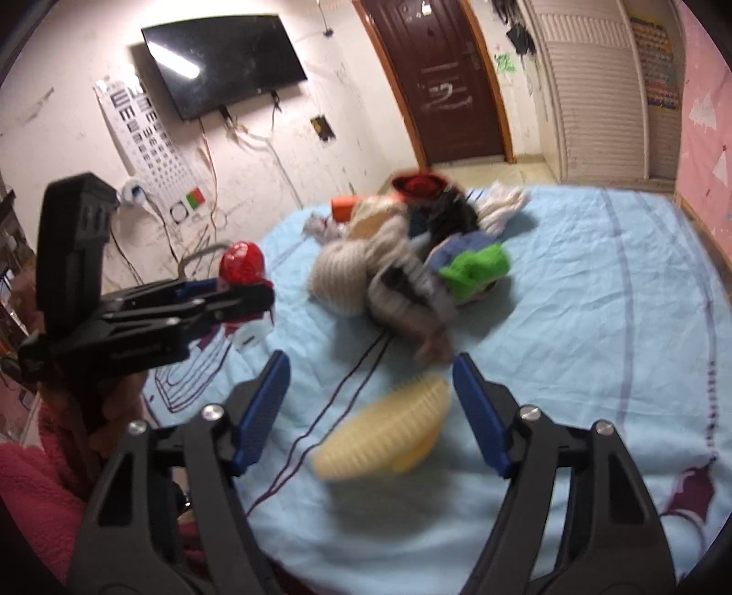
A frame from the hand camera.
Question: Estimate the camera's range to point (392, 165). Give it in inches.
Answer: 100.1 in.

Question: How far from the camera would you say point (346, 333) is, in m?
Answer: 0.218 m.

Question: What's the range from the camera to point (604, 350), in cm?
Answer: 12.4 cm.

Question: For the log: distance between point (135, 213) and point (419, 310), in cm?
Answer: 102.4 cm.

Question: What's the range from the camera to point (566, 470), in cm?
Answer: 9.0 cm.

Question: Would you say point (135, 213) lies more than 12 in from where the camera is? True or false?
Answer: True.

